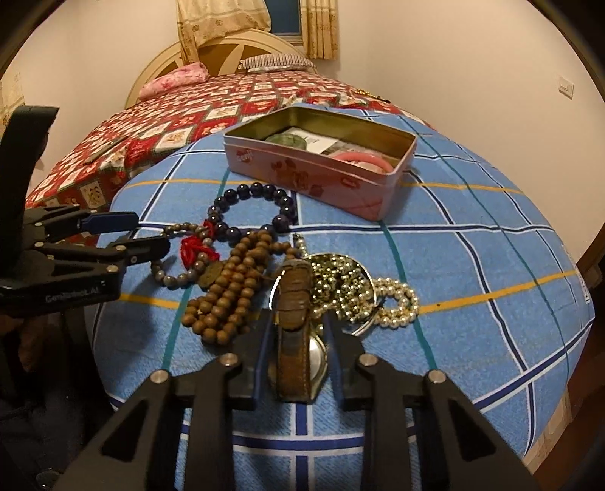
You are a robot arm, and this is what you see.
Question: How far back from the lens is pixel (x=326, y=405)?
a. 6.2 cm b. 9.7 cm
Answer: b.

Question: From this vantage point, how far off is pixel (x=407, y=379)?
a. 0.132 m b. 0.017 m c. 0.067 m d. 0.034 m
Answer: c.

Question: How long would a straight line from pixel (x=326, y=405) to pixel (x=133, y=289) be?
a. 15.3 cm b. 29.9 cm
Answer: a.

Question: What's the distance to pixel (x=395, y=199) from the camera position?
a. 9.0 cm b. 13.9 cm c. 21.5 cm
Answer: c.

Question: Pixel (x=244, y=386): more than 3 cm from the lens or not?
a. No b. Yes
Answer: b.

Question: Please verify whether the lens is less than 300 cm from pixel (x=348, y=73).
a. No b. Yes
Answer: b.

